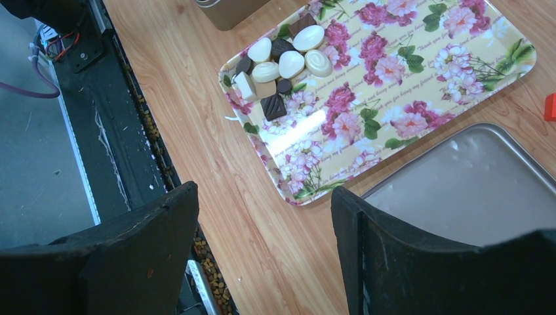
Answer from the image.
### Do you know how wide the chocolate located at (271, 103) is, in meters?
Somewhere near 0.027 meters.

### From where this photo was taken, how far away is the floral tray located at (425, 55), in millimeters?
That's 313 millimeters.

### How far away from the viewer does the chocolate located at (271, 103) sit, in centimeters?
Maybe 34.2 centimeters.

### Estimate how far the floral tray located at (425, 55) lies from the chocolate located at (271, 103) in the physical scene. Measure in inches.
Roughly 7.2 inches.

